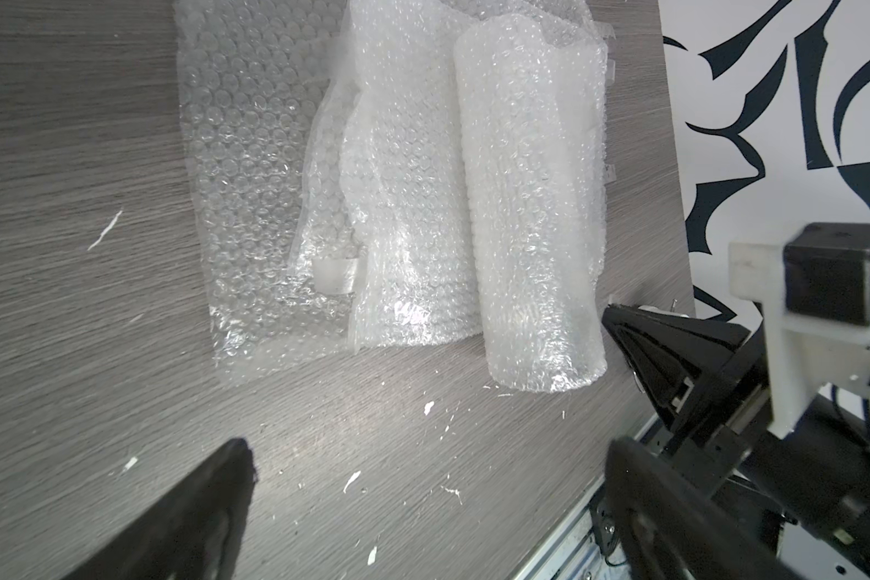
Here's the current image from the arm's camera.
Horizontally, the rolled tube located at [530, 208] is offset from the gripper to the right.
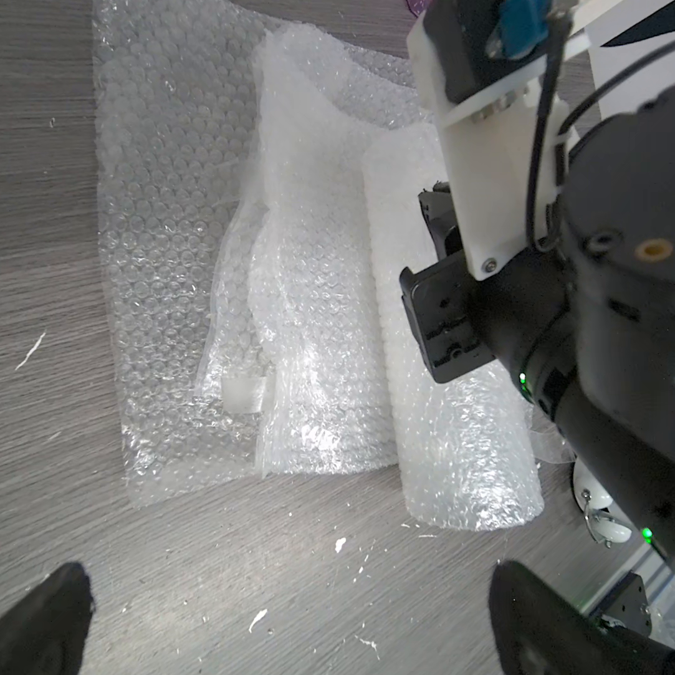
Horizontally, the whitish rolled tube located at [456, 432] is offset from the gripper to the right.
